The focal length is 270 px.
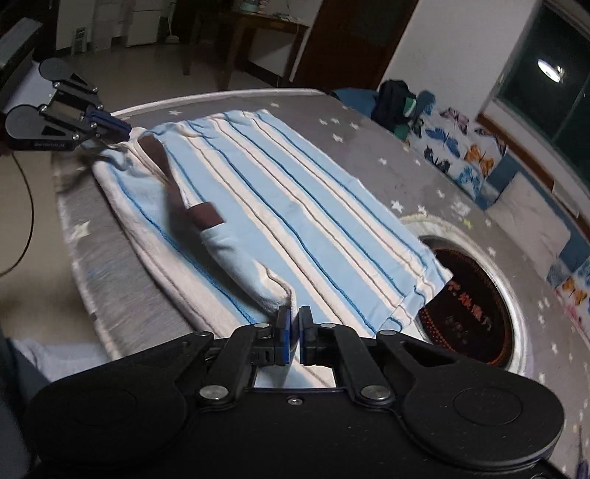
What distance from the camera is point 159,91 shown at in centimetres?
187.0

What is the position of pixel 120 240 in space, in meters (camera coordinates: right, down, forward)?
(-0.174, -0.005, 0.233)

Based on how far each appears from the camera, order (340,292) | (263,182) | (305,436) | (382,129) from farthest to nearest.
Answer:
(382,129), (263,182), (340,292), (305,436)

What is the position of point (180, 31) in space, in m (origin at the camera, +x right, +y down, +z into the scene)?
(-1.732, -3.207, 2.934)

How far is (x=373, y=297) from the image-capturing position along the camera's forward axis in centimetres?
27.3

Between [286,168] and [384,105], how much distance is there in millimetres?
1175

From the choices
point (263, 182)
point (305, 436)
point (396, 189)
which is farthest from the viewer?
point (396, 189)

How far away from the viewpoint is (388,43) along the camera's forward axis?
5.875 ft

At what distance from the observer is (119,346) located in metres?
0.175

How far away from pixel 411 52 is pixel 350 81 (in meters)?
0.745

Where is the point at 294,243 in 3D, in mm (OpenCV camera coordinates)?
(-1, -2, 287)

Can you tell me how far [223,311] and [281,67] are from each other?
2.810m

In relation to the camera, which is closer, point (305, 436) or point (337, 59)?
point (305, 436)

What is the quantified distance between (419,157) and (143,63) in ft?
10.663

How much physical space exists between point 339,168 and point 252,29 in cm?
295.8

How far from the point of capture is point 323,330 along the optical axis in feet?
0.334

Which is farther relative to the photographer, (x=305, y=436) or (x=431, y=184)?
(x=431, y=184)

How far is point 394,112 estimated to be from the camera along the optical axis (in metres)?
1.252

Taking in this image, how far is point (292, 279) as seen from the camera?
25.5 centimetres

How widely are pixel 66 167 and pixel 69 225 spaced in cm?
11.5

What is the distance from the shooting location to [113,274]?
0.210 m

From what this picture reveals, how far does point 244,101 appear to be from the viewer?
1.727ft

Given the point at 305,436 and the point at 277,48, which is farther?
the point at 277,48
